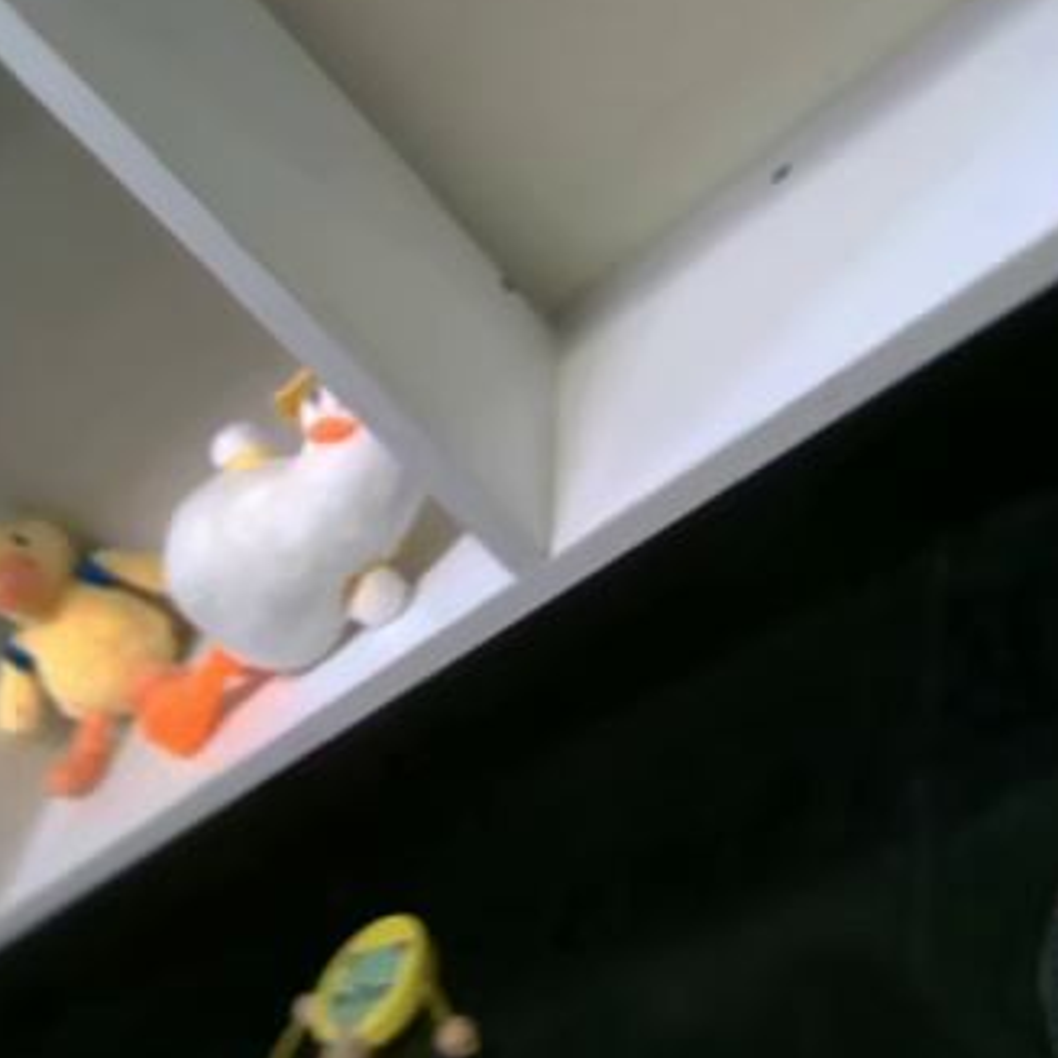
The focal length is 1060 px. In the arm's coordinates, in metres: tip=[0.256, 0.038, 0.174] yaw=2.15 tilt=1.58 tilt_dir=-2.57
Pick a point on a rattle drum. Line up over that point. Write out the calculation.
Rattle drum: pixel (363, 994)
Where the gripper would land: below the picture
Error right in the picture ≈ -0.180 m
Error up in the picture ≈ 0.188 m
Picture right, in the arm's axes = (cos(yaw), sin(yaw)) = (cos(2.15), sin(2.15)) = (-0.547, 0.837)
Picture up, in the arm's axes = (-sin(yaw), cos(yaw)) = (-0.837, -0.547)
Move = error right × picture right + error up × picture up = -0.180 × (-0.547, 0.837) + 0.188 × (-0.837, -0.547) = (-0.059, -0.253) m
Target = tip + move = (0.256, 0.038) + (-0.059, -0.253) = (0.197, -0.215) m
Distance to move = √((-0.059)² + (-0.253)²) = 0.260 m
Lined up before the move (within 0.02 m)? 0.260 ≥ 0.02, so no
